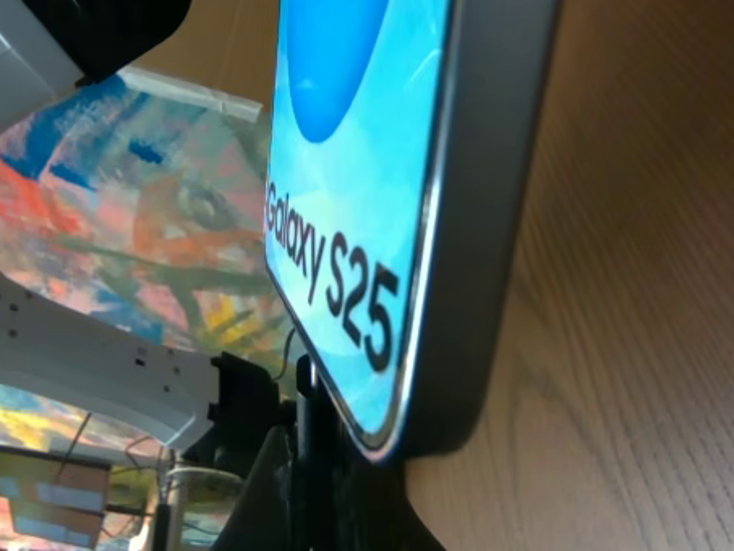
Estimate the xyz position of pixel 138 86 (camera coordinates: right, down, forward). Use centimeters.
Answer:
(-36.9, -30.6, 80.7)

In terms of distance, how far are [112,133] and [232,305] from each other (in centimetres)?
50.8

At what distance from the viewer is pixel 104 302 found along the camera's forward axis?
3.942 ft

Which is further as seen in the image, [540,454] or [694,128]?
[540,454]

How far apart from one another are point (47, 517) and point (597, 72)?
7.469 ft

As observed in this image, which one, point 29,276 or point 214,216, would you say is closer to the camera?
point 214,216

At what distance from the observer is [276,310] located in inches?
50.05

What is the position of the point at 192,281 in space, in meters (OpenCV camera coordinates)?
(-0.404, 0.013, 1.171)

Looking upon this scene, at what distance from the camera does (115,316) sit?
4.089 ft

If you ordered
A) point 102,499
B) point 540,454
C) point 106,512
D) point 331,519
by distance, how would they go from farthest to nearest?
point 106,512
point 102,499
point 540,454
point 331,519

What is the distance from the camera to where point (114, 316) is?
124.6 cm

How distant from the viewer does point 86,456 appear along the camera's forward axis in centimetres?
153.5

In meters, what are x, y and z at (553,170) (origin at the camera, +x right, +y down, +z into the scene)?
(0.116, -0.066, 0.347)

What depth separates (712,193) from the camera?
0.829ft

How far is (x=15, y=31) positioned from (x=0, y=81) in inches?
0.90

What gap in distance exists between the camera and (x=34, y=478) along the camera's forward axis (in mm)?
1553

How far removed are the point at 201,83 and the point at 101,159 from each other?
0.256m

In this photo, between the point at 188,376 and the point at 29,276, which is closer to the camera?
the point at 188,376

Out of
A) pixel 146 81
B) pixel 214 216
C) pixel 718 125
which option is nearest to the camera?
pixel 718 125

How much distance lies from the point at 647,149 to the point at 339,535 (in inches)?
11.23

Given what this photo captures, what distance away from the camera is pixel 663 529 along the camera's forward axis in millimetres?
242

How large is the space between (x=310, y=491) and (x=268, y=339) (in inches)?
51.94

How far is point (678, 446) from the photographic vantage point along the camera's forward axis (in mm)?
244
